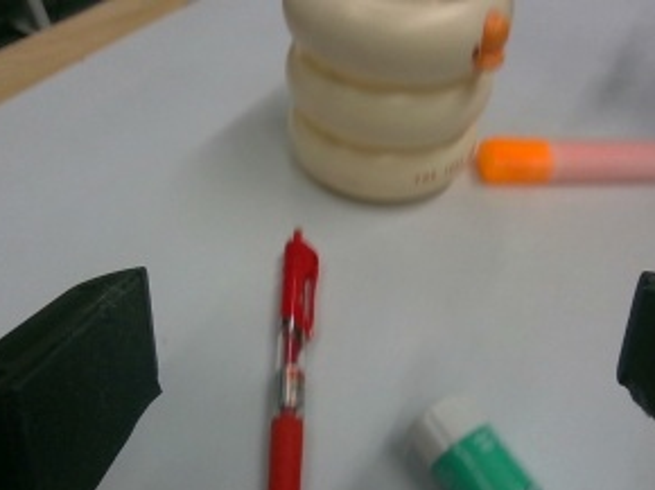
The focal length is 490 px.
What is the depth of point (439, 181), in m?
0.249
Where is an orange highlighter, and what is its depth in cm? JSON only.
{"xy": [577, 161], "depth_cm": 27.0}
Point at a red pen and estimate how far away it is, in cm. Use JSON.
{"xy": [292, 380], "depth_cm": 18.4}
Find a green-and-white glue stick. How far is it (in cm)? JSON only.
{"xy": [491, 479], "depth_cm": 14.9}
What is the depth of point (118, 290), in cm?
7.8
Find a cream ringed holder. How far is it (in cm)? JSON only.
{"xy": [389, 95], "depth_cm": 21.0}
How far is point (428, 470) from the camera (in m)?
0.173
